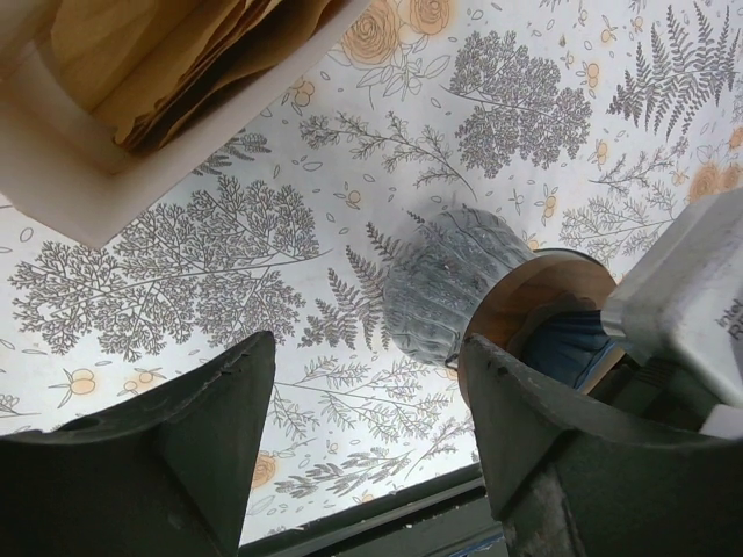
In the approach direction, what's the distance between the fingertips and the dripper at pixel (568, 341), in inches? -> 1.1
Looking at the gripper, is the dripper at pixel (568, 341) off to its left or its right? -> right
